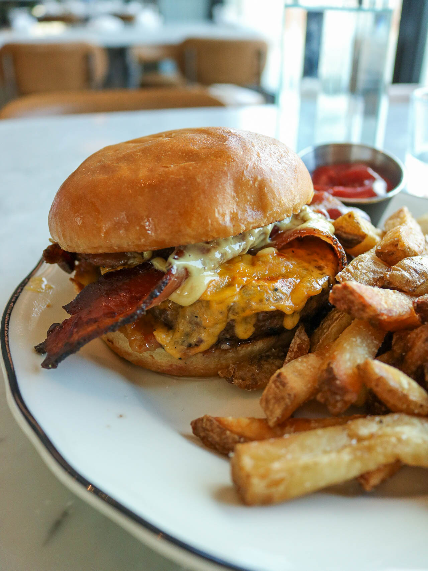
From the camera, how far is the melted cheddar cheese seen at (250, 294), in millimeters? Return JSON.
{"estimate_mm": 289}

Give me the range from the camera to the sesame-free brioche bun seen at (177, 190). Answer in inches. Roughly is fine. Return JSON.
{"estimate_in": 11}

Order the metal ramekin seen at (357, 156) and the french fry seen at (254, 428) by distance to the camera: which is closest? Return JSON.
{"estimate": "french fry"}

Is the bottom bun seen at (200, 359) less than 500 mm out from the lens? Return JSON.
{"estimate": true}

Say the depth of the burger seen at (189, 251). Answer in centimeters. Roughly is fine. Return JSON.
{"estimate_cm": 29}

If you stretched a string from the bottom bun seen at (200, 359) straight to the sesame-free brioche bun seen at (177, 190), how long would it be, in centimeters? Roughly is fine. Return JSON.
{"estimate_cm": 7}

